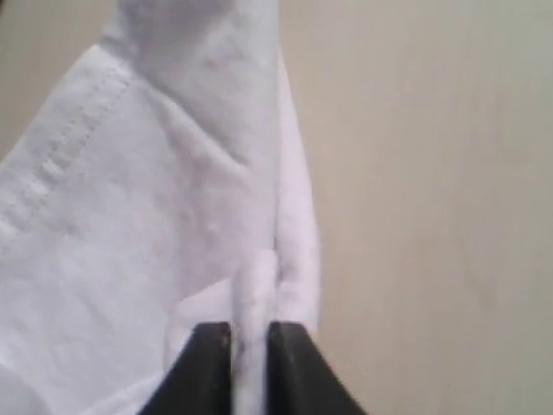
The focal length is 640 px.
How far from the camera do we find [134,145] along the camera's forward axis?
18.6cm

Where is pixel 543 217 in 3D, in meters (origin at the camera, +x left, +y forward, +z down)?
(-0.059, 0.146, 0.002)

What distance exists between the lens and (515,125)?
15.2cm

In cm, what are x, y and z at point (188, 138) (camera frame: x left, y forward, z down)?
(2.4, 17.7, -1.9)

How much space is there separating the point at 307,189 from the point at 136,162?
2.09 inches

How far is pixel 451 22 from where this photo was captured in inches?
6.45

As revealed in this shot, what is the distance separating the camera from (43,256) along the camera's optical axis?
7.49 inches

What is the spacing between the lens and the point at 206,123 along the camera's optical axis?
0.173 metres

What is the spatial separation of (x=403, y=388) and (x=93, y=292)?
89 mm

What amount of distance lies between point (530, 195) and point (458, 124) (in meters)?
0.024

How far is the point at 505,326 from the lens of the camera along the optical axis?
14.4cm

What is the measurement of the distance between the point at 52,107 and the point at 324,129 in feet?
0.285

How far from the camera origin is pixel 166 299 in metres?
0.173

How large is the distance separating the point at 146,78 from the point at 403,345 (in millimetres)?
104

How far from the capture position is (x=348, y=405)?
0.088m

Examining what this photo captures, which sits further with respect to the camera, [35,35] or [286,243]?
[35,35]

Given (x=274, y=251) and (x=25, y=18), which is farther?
(x=25, y=18)

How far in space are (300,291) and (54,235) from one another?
0.268ft

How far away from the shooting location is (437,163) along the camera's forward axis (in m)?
0.158

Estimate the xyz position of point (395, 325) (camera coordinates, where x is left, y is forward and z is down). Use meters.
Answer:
(-0.028, 0.153, 0.028)
